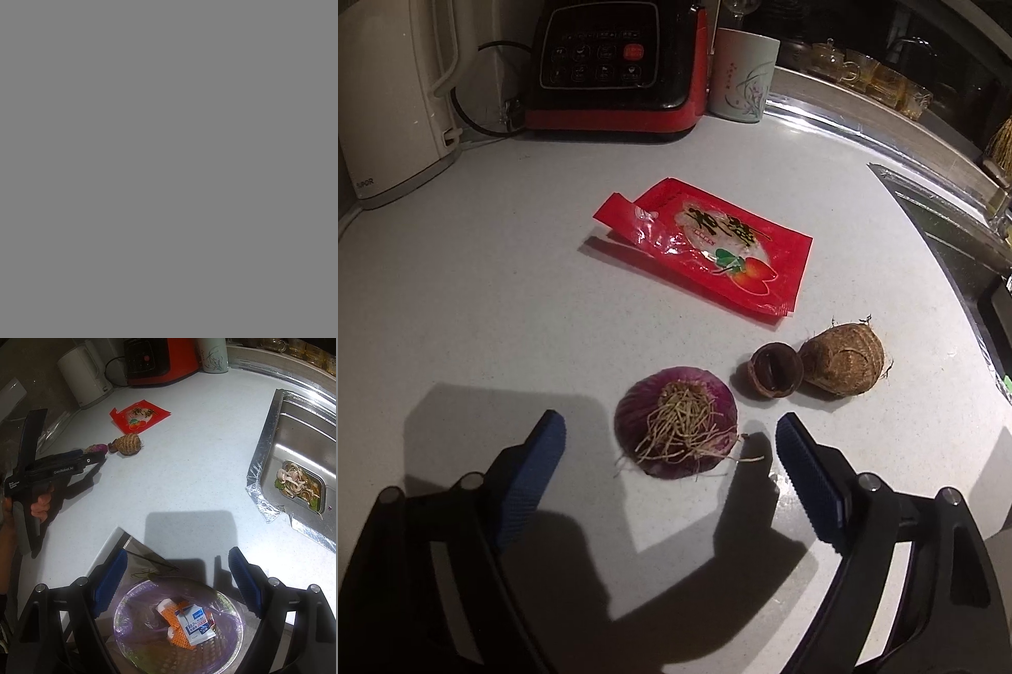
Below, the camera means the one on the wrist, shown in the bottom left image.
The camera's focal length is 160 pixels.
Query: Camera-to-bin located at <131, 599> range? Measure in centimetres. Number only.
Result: 28.8
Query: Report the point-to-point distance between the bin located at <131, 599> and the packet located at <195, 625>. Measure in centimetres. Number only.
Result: 18.5
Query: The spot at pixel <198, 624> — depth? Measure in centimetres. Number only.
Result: 32.2
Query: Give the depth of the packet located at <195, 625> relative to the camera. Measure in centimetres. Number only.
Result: 32.2
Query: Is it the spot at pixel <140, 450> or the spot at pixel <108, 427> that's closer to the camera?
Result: spot at pixel <140, 450>
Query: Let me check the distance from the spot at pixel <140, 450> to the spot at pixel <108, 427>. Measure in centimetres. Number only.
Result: 14.8
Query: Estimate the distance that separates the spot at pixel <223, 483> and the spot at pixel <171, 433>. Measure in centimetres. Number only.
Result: 12.7
